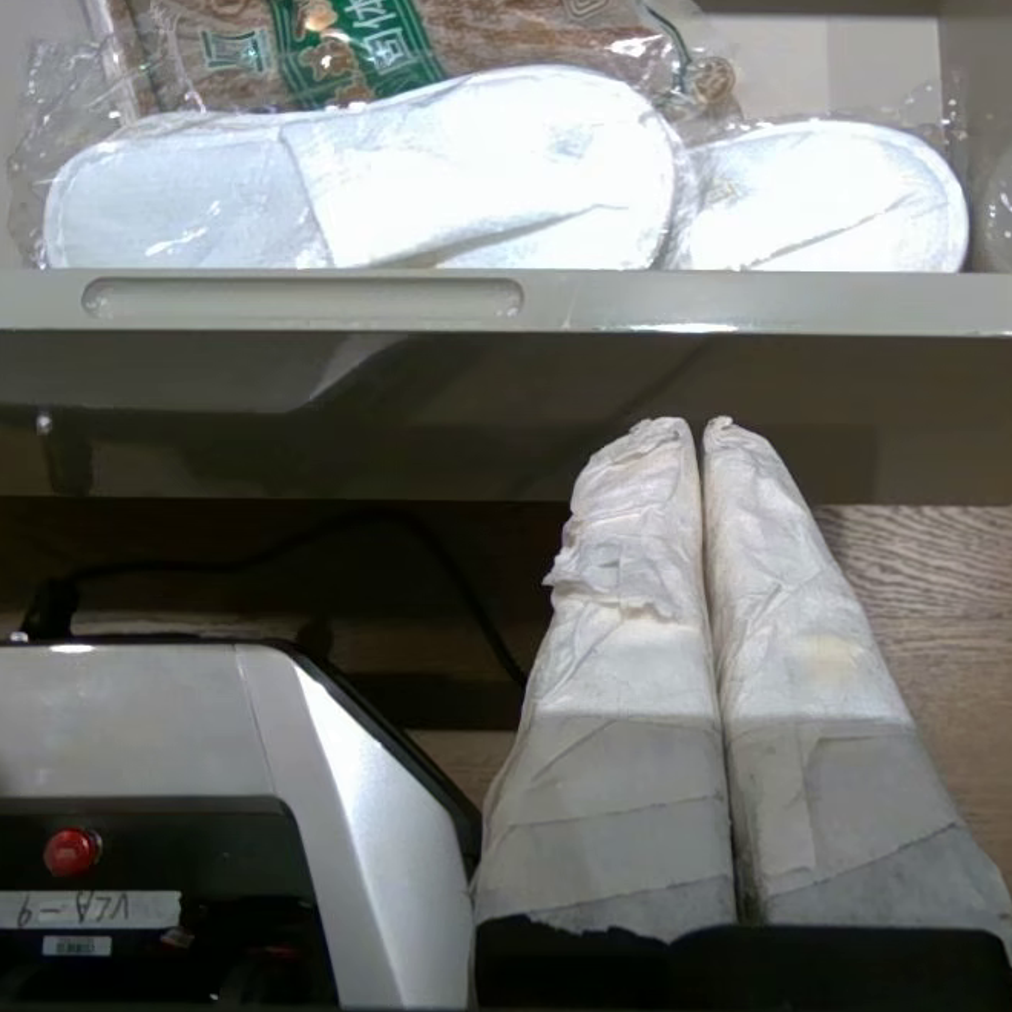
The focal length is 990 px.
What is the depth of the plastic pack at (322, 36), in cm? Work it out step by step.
Real size ≈ 29.7 cm
Endpoints: (95, 35), (711, 38)
Size in pixels = √((711 − 95)² + (38 − 35)²) = 616 px
Distance = focal length × real size / size in pixels = 990 × 29.7 / 616 = 47.7 cm
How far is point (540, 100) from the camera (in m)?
0.420
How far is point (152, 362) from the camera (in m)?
0.301
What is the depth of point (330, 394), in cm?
32.4
